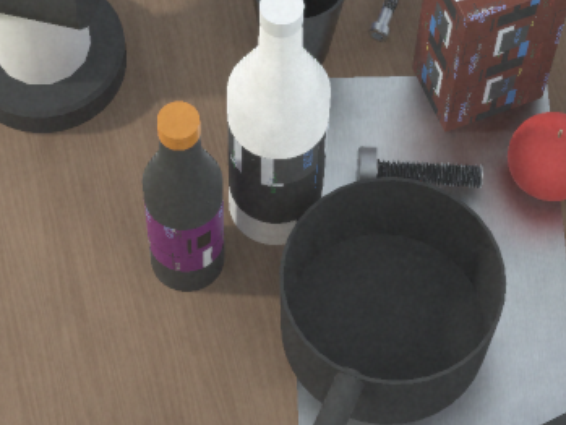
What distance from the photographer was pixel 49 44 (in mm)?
1468

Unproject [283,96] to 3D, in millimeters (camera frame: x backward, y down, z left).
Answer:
(-1308, -82, 0)

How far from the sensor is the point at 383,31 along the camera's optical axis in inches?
61.77

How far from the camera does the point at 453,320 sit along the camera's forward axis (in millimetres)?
1467

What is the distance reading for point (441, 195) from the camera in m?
1.42

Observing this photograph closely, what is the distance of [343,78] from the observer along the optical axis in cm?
156.8

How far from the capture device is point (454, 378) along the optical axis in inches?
54.19

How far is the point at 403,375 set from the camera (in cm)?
144.6

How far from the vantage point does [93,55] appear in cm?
153.3

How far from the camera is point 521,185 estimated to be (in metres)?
1.49
